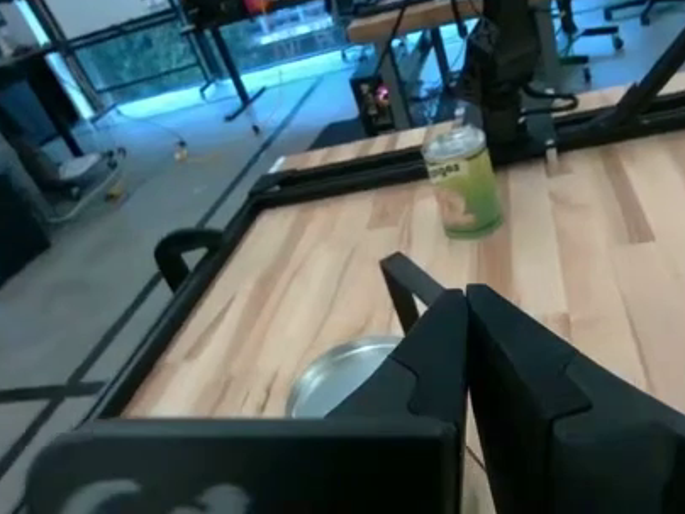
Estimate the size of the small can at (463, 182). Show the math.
Physical size: about 11.5 cm
Edge pixels: (450, 131), (477, 236)
Apparent size = sqrt((477 - 450)^2 + (236 - 131)^2) = 108 px
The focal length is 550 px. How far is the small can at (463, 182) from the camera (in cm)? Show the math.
Distance from the camera = focal length * physical size / apparent size = 550 * 11.5 / 108 = 58.6 cm
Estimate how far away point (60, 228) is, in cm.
355.4
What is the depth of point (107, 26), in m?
4.930
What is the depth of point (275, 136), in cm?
394.9
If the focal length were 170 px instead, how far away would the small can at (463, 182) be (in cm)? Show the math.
Distance from the camera = focal length * physical size / apparent size = 170 * 11.5 / 108 = 18.1 cm
